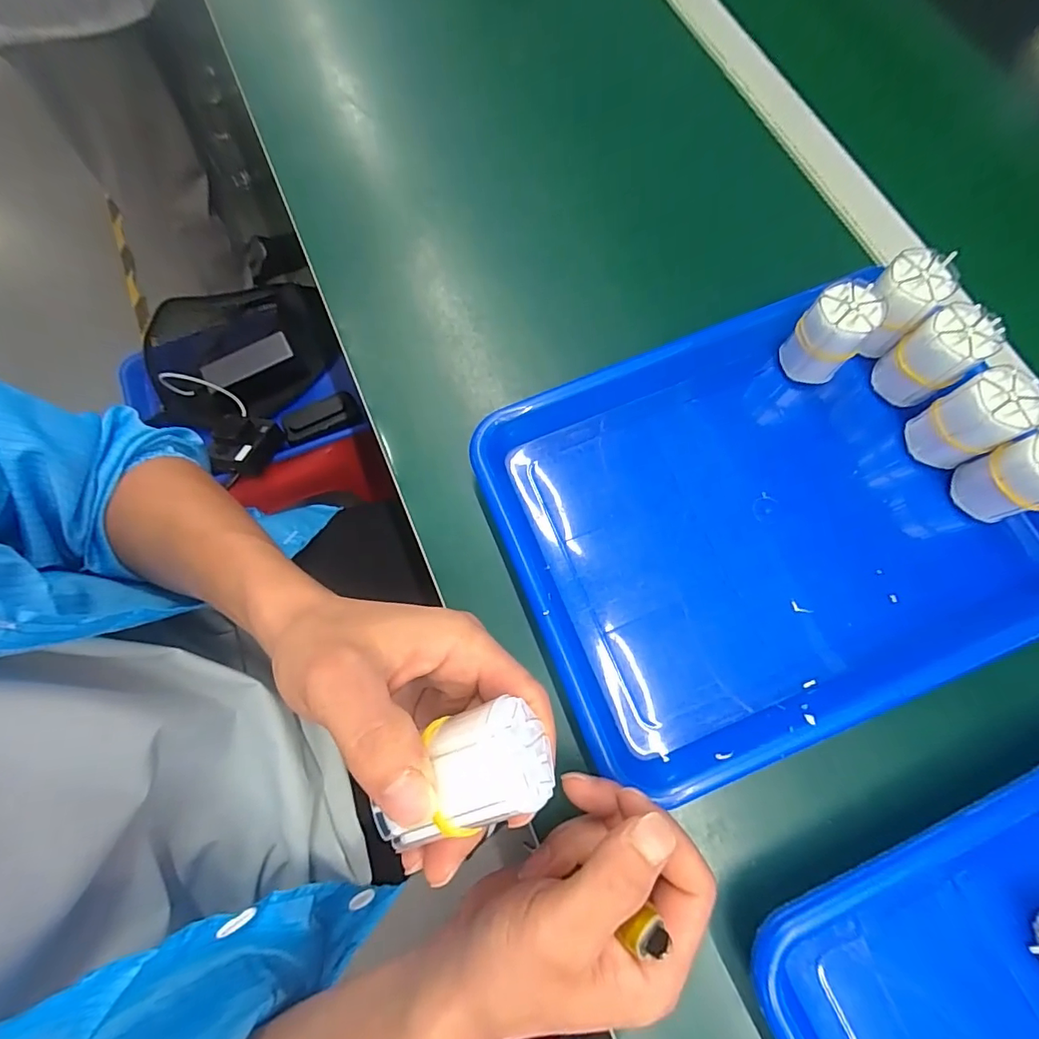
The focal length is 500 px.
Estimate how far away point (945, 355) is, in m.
0.296
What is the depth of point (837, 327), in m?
0.300
